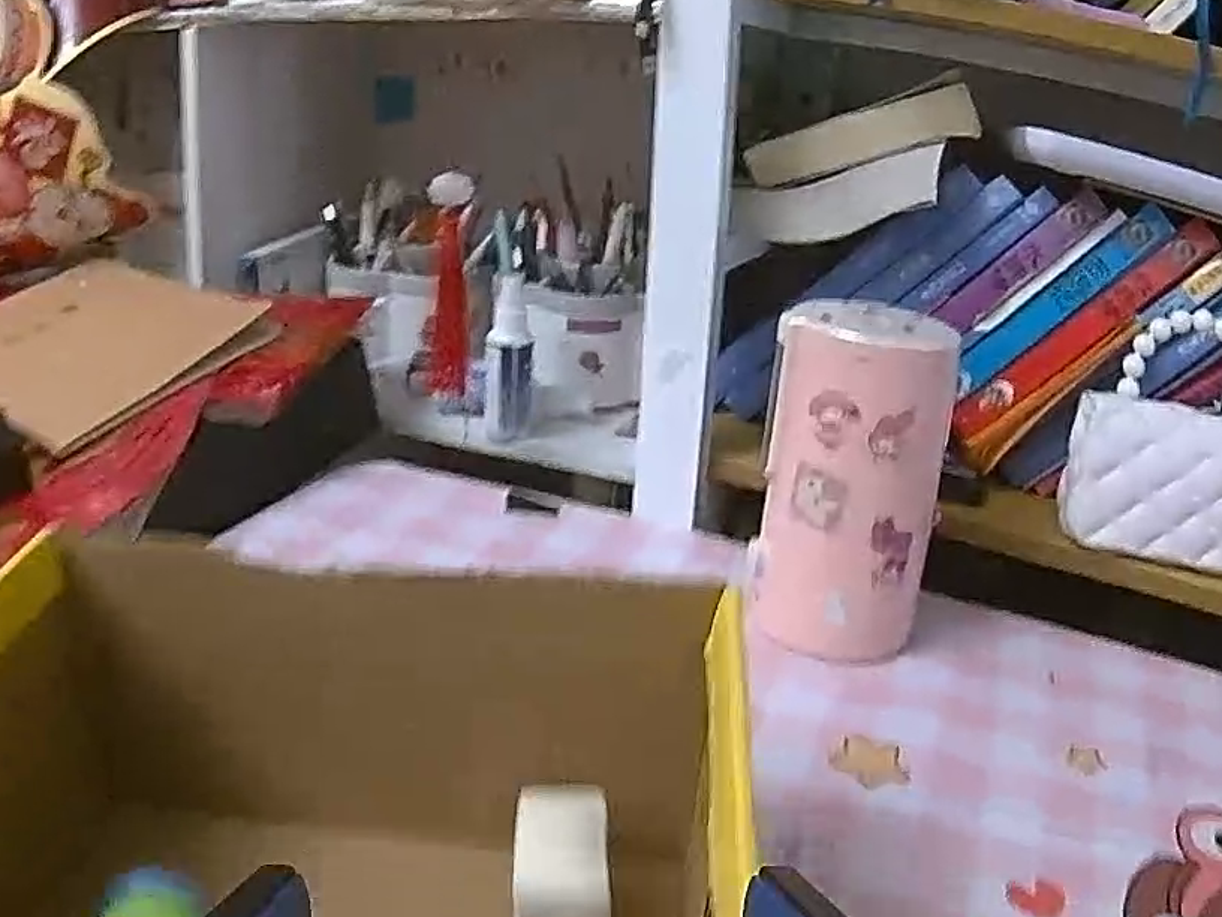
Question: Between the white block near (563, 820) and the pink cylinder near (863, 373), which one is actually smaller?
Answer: white block

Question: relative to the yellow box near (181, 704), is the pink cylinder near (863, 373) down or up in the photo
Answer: up

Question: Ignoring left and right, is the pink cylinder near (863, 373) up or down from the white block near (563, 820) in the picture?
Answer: up

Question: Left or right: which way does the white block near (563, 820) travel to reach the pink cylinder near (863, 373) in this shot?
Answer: right

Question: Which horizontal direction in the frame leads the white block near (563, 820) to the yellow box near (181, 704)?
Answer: left

